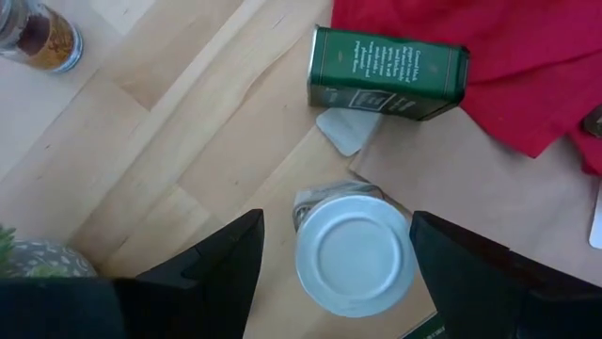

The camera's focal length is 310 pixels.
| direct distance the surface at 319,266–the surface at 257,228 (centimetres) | 2.8 |
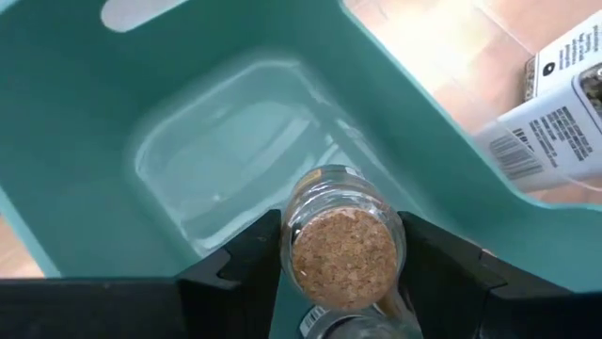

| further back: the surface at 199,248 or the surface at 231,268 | surface at 199,248 |
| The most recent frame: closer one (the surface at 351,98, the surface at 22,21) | surface at 22,21 |
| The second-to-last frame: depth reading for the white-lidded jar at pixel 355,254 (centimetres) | 10.6 |
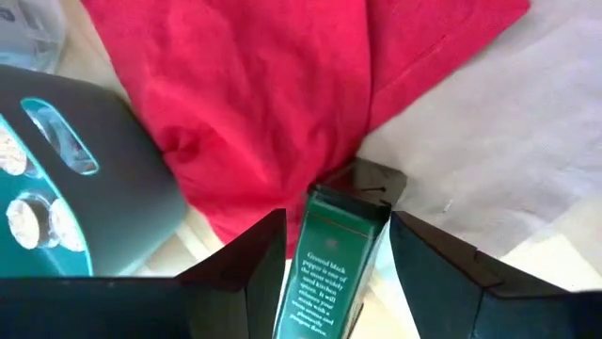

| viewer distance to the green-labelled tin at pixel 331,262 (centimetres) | 12.0 |
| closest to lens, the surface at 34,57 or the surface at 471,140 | surface at 471,140 |
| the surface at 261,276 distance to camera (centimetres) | 7.1 |
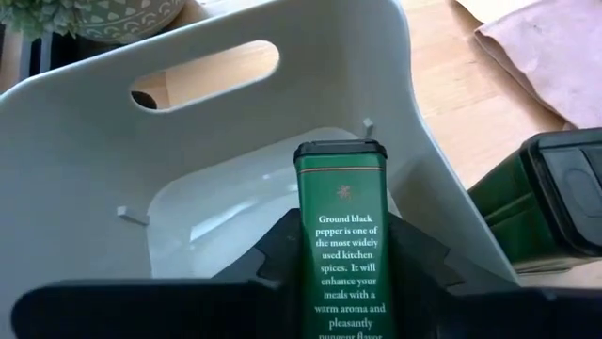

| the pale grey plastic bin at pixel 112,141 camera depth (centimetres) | 13.4 |
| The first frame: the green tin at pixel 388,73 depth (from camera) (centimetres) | 15.8 |
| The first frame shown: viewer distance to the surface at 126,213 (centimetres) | 22.2 |
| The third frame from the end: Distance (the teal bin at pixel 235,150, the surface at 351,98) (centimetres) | 7.4 |
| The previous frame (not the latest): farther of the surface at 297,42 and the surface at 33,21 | surface at 33,21 |
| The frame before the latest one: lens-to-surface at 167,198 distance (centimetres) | 18.7 |
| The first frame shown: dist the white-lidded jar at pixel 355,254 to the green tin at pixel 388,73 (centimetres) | 9.9 |
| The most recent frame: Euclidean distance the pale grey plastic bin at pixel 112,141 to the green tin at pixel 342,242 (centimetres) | 11.3 |
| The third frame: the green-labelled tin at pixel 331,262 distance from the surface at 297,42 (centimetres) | 10.3 |
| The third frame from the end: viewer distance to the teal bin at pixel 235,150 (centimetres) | 17.2 |
